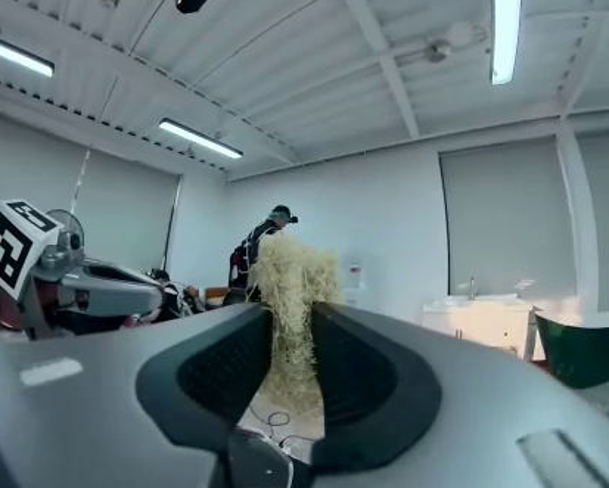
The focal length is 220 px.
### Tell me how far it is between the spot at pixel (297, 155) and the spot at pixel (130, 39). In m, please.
2.67 meters

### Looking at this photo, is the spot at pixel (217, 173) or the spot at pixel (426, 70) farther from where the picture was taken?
the spot at pixel (217, 173)

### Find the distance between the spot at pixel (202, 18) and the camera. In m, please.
0.98 meters

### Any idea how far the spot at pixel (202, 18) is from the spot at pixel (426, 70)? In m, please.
1.90 meters

